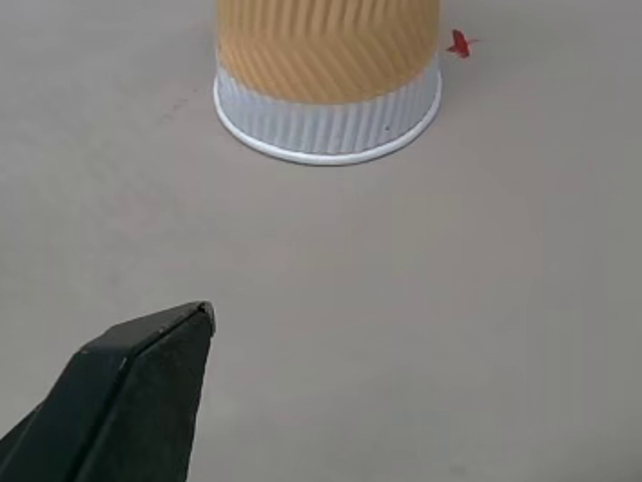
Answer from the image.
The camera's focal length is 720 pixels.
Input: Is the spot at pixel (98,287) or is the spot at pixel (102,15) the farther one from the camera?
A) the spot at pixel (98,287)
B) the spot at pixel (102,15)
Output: B
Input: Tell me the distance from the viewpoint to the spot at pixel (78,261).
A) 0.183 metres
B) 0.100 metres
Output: A
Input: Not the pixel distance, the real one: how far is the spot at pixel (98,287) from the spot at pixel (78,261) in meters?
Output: 0.010 metres
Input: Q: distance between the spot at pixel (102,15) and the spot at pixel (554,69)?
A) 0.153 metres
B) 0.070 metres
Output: A
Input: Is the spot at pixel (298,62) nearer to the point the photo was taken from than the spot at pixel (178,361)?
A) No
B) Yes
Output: A
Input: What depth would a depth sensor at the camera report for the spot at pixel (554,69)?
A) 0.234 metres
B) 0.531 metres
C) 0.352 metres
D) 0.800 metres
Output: A
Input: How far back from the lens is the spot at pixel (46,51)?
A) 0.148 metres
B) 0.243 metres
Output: B
